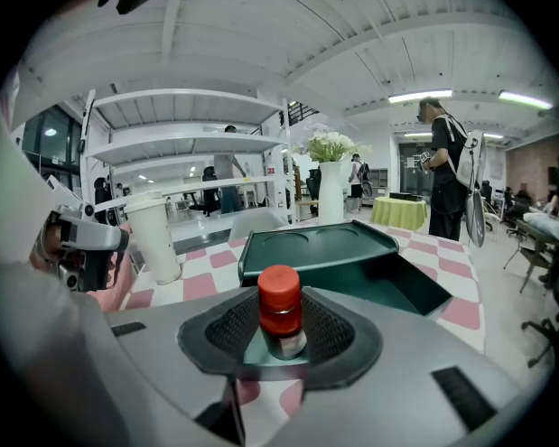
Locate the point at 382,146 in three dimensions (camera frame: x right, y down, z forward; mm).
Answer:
(3209, -2389, 3282)

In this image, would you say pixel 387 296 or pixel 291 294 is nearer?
pixel 291 294

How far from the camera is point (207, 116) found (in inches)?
49.42

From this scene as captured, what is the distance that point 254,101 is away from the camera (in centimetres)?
110.9

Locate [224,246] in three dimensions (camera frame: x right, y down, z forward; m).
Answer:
(-0.175, 0.075, 0.414)

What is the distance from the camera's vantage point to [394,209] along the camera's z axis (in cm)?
115.0

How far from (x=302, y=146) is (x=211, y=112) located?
153.7 cm

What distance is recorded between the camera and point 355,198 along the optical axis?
11.897ft

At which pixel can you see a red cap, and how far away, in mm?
[281, 295], 99 mm

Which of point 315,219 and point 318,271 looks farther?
point 315,219

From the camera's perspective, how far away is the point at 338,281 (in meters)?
0.182

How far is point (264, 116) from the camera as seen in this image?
1.504 metres

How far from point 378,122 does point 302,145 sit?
5.013 m

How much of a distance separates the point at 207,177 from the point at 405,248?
2.716 metres

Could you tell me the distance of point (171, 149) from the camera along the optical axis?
1.053 m

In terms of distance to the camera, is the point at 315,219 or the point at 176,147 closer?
the point at 315,219

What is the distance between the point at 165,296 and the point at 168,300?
0.051 ft

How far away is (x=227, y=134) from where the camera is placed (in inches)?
41.55
